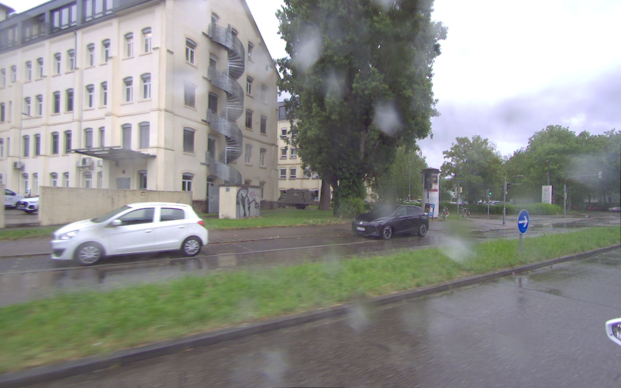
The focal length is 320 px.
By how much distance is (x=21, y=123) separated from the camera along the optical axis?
107 feet

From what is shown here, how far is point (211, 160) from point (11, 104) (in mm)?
23074

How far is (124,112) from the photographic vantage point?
26.3 m

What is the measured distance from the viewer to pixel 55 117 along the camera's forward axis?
30349 mm

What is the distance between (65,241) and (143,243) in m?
1.65

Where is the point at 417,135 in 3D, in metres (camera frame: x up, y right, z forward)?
(3.44, 6.19, 18.88)

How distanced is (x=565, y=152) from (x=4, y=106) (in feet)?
270

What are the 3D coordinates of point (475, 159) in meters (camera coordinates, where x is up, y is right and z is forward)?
(4.88, 22.37, 43.71)

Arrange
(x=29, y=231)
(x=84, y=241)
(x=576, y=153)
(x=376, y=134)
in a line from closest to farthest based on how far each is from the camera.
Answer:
(x=84, y=241) < (x=29, y=231) < (x=376, y=134) < (x=576, y=153)

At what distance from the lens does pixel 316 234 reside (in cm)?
1390

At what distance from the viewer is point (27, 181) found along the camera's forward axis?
32.3 m

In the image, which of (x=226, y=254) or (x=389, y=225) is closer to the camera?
(x=389, y=225)

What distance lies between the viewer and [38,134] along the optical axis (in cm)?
3192

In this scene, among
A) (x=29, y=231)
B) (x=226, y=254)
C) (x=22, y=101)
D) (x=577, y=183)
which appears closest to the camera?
(x=29, y=231)

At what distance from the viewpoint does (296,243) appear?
37.9 feet

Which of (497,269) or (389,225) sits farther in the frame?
(389,225)

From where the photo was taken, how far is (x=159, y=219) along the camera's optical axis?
8730 mm

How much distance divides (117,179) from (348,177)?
1946 centimetres

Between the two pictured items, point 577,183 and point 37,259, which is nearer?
point 37,259

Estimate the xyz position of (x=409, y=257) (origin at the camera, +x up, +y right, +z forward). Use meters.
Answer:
(-1.32, 2.19, 7.21)

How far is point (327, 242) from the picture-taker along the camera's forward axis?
12241mm

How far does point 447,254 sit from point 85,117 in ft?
106

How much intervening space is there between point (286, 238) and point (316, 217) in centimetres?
678
